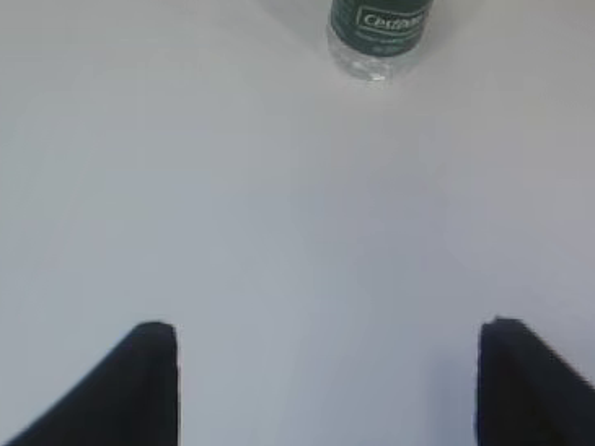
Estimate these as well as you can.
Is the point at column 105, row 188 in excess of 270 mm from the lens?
Yep.
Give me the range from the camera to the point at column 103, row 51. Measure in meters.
0.496 m.
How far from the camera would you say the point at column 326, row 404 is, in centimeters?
40.5 cm.
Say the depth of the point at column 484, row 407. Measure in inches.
4.6 in.
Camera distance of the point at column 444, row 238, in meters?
0.456 m.
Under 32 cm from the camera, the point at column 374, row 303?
Nope.
